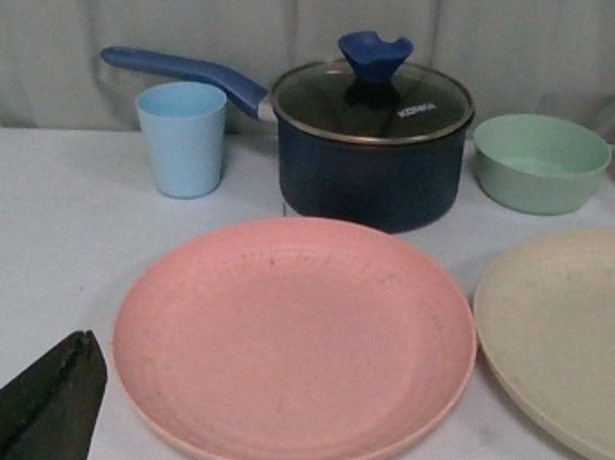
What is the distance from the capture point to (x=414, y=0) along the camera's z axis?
0.62m

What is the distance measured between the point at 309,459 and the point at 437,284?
0.16 metres

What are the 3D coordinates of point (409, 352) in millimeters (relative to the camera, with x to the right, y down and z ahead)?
(65, 78, 461)

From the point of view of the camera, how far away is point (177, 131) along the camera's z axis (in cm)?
57.8

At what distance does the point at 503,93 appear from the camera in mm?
679

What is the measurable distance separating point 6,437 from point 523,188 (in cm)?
56.3

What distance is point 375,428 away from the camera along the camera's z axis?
412mm

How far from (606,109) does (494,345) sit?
0.36 meters

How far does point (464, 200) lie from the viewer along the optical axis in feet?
2.07

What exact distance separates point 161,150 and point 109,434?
257 mm

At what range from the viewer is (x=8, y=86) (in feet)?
2.27

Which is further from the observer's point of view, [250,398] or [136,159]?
[136,159]

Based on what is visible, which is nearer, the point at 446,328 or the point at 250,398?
the point at 250,398

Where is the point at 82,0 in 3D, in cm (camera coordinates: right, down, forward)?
(-20.0, -20.4, 62.1)

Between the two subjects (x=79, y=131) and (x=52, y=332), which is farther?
(x=79, y=131)

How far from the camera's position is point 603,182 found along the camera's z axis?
658 mm

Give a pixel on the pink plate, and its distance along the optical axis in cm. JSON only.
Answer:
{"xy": [296, 345], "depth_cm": 46.9}

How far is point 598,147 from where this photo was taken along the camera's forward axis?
0.63 meters
